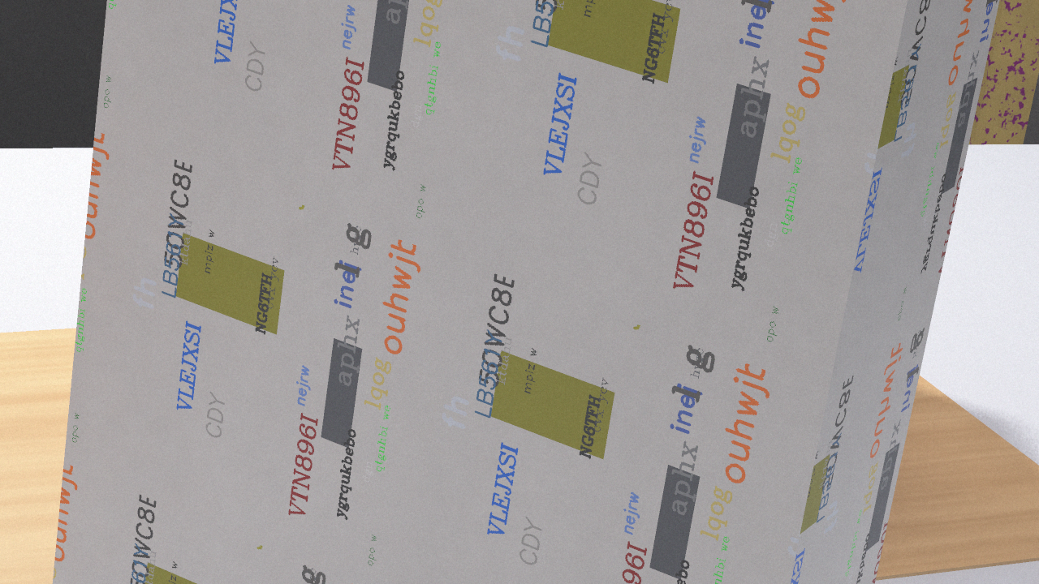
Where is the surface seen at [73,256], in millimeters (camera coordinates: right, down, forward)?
(-154, -12, 1011)

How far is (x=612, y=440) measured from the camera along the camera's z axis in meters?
0.621

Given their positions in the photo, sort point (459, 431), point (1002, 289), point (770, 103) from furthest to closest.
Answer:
point (1002, 289) → point (459, 431) → point (770, 103)

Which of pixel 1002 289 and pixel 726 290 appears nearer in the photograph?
pixel 726 290

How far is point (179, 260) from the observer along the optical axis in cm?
66.8

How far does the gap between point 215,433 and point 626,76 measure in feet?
0.473

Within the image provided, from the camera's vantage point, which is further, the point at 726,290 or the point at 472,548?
the point at 472,548

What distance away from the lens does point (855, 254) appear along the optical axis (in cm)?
58.0

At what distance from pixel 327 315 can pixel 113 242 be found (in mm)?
60

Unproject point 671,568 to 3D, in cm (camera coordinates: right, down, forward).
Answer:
(3.2, 5.9, 62.2)

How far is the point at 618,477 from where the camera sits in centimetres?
62.3

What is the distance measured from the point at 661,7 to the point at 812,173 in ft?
0.148

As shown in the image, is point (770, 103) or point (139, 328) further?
point (139, 328)

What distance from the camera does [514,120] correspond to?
61.2cm

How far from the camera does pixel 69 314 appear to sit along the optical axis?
965 mm

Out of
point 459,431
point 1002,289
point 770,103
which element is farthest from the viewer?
point 1002,289

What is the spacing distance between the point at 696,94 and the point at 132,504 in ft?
0.619

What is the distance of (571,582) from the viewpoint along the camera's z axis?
636 mm

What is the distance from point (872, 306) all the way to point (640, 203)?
5.2 centimetres

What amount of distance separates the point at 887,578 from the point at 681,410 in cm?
27.9

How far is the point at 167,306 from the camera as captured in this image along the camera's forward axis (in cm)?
67.3

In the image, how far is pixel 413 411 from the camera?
2.118 ft

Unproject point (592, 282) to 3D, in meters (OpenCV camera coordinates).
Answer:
(0.015, -0.002, 0.613)
